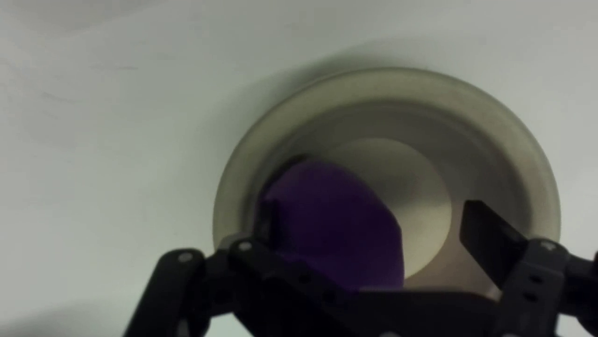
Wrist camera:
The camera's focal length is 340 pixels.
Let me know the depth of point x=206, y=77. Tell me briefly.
Looks like 18.5 cm.
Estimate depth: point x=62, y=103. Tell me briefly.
Estimated at 19.2 cm.
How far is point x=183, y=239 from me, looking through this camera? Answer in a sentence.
I'd estimate 20.8 cm.
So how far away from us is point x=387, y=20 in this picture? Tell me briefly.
Close to 17.5 cm.
